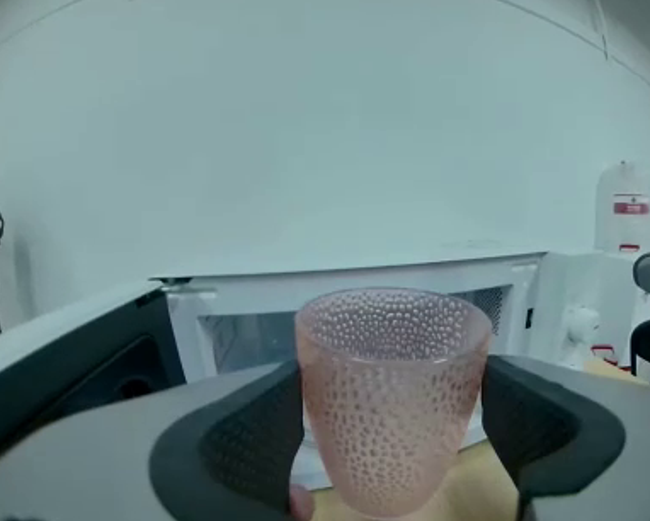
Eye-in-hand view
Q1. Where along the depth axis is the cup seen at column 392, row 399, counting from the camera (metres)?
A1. roughly 0.061 metres

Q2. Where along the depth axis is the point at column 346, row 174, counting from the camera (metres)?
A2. roughly 0.860 metres

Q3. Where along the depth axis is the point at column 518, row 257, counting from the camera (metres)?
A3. roughly 0.198 metres

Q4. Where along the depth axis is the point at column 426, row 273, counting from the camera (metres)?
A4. roughly 0.189 metres

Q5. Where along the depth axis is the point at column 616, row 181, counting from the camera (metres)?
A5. roughly 0.724 metres

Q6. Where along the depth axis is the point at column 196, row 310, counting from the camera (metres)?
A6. roughly 0.182 metres

